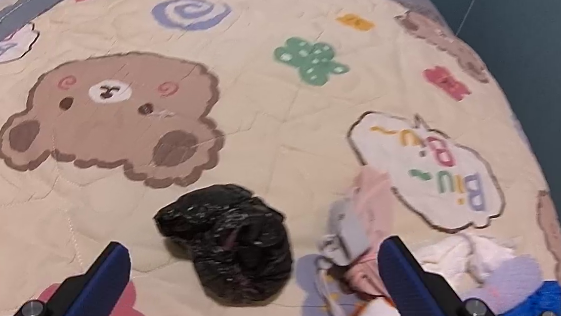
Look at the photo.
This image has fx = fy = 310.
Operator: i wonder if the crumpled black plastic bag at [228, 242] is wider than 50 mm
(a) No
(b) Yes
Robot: (b)
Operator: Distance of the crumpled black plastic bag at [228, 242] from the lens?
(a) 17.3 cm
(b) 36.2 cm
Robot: (a)
